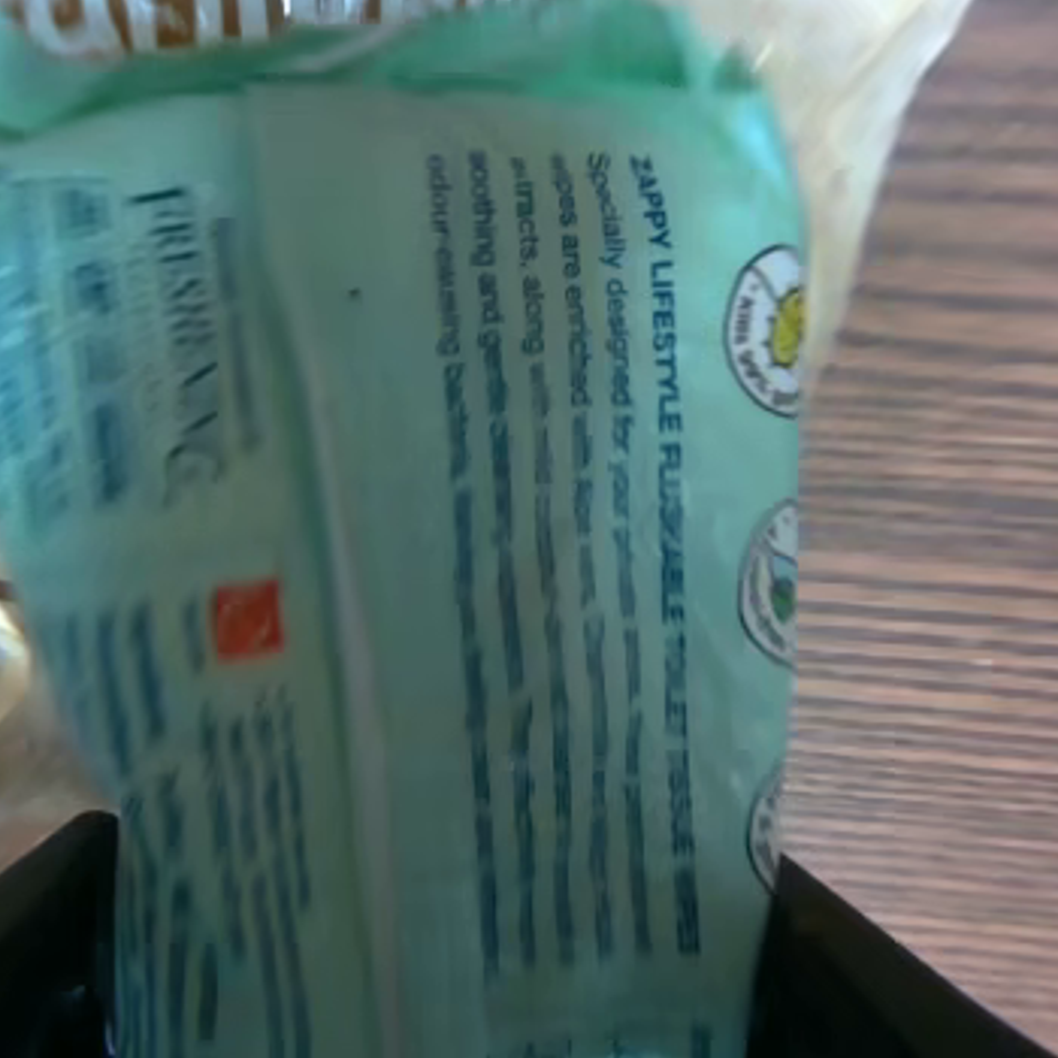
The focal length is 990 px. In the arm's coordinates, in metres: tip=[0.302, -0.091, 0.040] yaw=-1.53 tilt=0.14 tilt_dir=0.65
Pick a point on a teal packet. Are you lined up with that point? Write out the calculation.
Teal packet: pixel (361, 291)
Going straight down, the gripper lands at: (404, 870)
Offset right in the picture ≈ -0.004 m
Offset up in the picture ≈ 0.055 m
Picture right, in the arm's axes = (cos(yaw), sin(yaw)) = (cos(-1.53), sin(-1.53)) = (0.041, -0.999)
Picture up, in the arm's axes = (-sin(yaw), cos(yaw)) = (0.999, 0.041)
Move = offset right · picture right + offset up · picture up = -0.004 · (0.041, -0.999) + 0.055 · (0.999, 0.041) = (0.055, 0.006) m
Goal = tip + move = (0.302, -0.091) + (0.055, 0.006) = (0.357, -0.085) m
Distance to move = √(0.055² + 0.006²) = 0.055 m
Lined up (within 0.02 m)? 0.055 ≥ 0.02, so no
